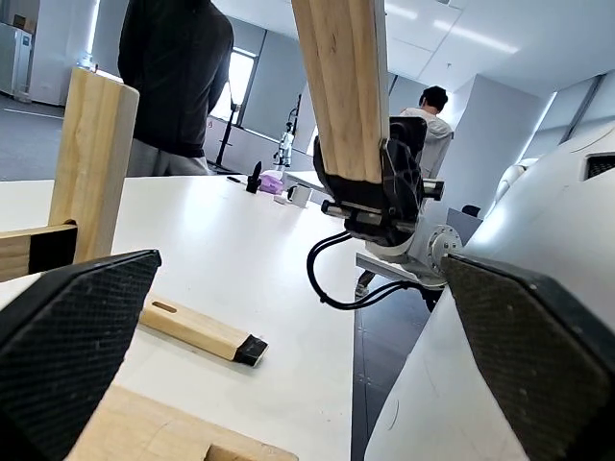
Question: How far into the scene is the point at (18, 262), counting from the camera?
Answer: 0.16 m

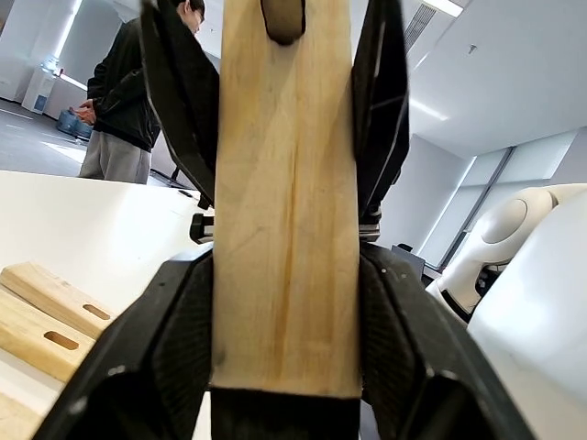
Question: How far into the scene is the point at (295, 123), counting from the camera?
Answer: 0.08 m

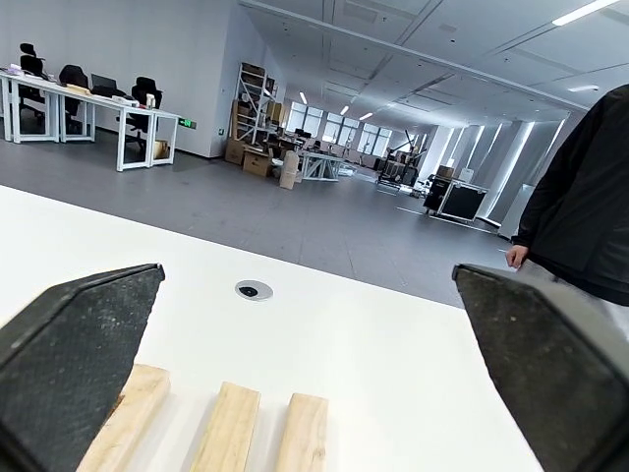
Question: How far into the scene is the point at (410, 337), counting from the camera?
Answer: 0.45 m

